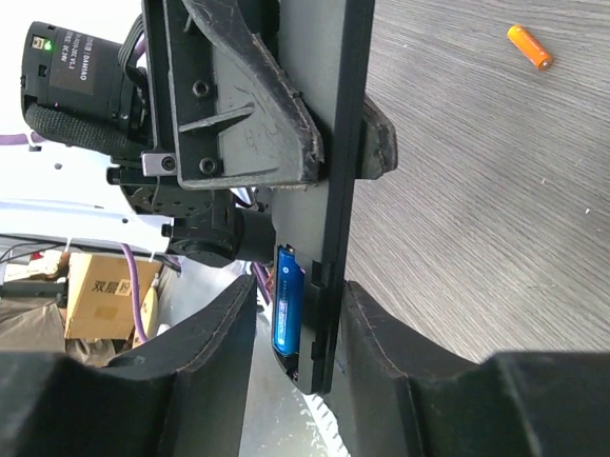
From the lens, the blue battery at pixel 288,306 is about 0.146 m away.
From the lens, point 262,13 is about 0.160 m away.
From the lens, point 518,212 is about 0.280 m away.
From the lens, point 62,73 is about 0.217 m away.
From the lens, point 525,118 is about 0.288 m away.
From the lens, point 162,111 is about 0.175 m away.
